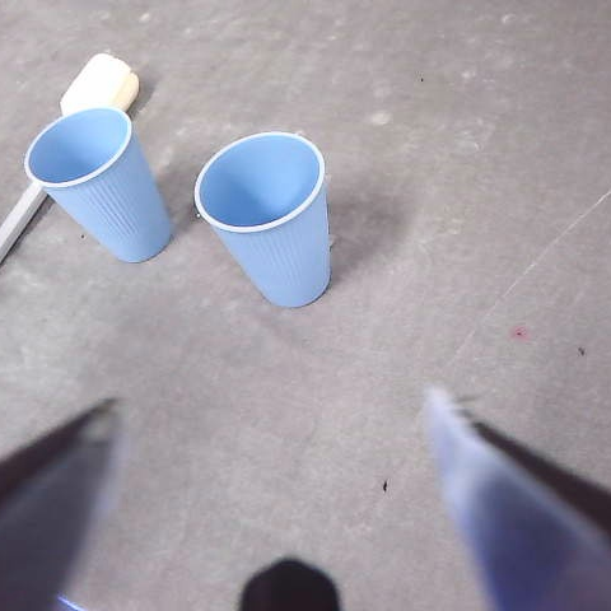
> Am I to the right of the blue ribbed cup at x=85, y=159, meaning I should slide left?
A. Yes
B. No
A. Yes
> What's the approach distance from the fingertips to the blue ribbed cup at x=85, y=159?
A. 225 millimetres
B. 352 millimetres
B. 352 millimetres
